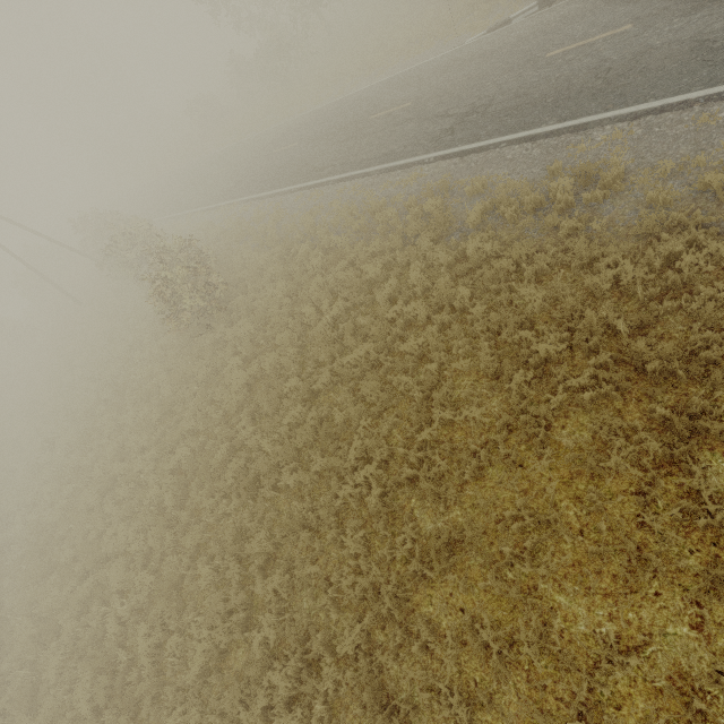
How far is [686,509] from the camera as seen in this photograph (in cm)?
495

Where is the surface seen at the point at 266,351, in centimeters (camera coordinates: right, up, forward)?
(-321, 36, 1214)

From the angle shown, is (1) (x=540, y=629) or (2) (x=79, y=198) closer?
(1) (x=540, y=629)

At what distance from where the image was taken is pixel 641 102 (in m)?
8.65

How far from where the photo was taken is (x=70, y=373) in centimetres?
2017

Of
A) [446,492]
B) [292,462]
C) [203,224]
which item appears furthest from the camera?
[203,224]

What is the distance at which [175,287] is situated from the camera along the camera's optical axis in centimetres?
1319

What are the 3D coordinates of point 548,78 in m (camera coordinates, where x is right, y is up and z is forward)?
(5.60, 8.53, 10.89)

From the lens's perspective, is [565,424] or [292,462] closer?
[565,424]

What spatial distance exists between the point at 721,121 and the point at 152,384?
1832cm

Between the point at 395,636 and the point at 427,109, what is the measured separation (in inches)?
646

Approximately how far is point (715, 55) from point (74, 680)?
2118 centimetres

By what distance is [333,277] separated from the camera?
11.7 meters

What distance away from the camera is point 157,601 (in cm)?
816

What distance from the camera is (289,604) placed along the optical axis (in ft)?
23.8

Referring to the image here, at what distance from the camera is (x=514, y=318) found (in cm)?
723

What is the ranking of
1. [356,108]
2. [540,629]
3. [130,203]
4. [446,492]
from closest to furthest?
[540,629], [446,492], [356,108], [130,203]

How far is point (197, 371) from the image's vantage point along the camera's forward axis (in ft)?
44.5

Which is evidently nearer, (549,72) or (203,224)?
(549,72)
